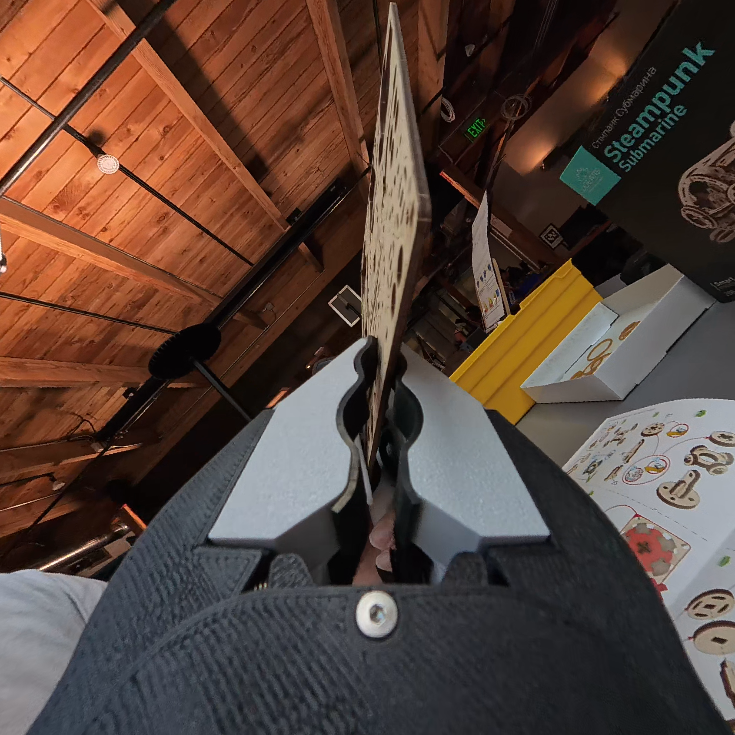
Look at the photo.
the point at (316, 181) distance from viewpoint (meters) = 4.3
farther one between the point at (574, 708) and the point at (438, 39) = point at (438, 39)
the point at (23, 427) depth value (meters) = 3.7
depth at the point at (269, 53) (meters) = 2.8
the point at (267, 54) depth from viewpoint (meters) = 2.8
the point at (267, 54) ↔ the point at (438, 39) distance (meters) = 1.9
